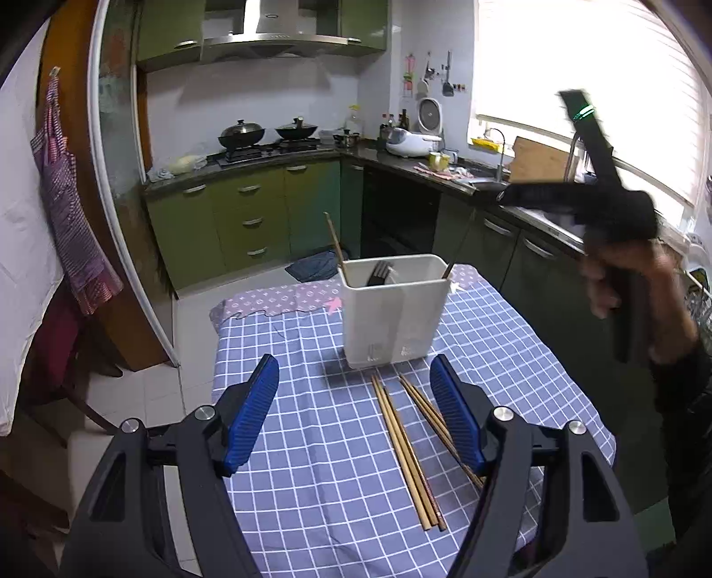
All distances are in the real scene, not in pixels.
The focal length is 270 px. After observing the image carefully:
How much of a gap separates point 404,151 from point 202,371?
1.671 m

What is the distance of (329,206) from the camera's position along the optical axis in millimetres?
1883

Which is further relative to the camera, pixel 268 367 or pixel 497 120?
pixel 497 120

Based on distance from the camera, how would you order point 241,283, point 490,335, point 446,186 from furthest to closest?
point 241,283, point 446,186, point 490,335

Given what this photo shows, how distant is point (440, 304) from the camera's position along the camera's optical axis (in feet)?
1.183

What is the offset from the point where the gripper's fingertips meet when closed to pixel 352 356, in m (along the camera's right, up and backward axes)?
(-0.002, -0.060, -0.263)

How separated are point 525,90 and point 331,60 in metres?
1.575

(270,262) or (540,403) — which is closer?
(540,403)

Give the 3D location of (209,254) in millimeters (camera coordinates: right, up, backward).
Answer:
(-942, 238, -1608)

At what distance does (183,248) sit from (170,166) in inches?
22.15

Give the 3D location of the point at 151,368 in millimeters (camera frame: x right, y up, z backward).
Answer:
(-1119, -430, -1171)

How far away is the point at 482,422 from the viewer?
7.5cm

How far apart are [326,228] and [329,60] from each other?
150.0 centimetres

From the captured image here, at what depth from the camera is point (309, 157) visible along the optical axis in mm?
1592

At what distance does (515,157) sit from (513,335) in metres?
1.206

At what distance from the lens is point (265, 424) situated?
0.331m

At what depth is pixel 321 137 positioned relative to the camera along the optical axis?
6.654ft

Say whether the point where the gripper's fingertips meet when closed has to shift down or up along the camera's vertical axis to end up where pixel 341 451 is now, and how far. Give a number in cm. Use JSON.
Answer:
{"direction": "down", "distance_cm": 16.9}

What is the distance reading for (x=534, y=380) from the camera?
0.382m

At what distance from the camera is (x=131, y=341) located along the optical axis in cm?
104.3

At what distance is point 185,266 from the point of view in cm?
155.1

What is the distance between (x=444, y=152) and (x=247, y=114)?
1.455 metres

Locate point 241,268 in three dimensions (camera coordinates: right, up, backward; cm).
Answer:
(-77.9, 15.8, -180.0)

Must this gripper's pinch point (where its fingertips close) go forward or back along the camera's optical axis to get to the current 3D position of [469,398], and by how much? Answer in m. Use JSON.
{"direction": "back", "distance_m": 0.044}

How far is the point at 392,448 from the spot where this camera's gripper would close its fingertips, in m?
0.251

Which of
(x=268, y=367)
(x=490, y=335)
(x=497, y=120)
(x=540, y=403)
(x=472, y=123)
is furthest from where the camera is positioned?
(x=472, y=123)

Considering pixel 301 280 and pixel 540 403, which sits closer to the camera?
pixel 540 403
